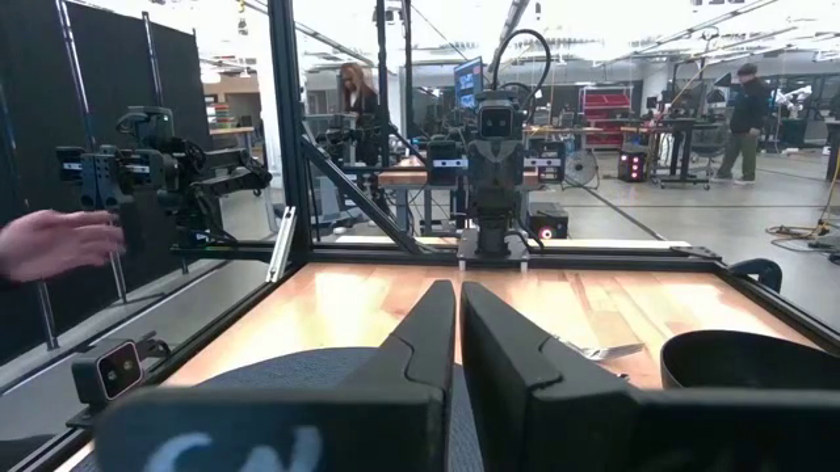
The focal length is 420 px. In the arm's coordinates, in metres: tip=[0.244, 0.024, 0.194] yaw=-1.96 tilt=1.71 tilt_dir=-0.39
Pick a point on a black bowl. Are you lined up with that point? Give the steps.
Black bowl: pixel (733, 359)
Going straight down, the gripper lands: below the picture
Offset right in the picture ≈ 0.289 m
Offset up in the picture ≈ 0.265 m
Picture right, in the arm's axes = (cos(yaw), sin(yaw)) = (cos(-1.96), sin(-1.96)) = (-0.379, -0.925)
Picture up, in the arm's axes = (-sin(yaw), cos(yaw)) = (0.925, -0.379)
Move = offset right × picture right + offset up × picture up = 0.289 × (-0.379, -0.925) + 0.265 × (0.925, -0.379) = (0.136, -0.368) m
Target = tip + move = (0.244, 0.024) + (0.136, -0.368) = (0.380, -0.344) m
Distance to move = √(0.136² + (-0.368)²) = 0.392 m
Lined up (within 0.02 m)? 0.392 ≥ 0.02, so no
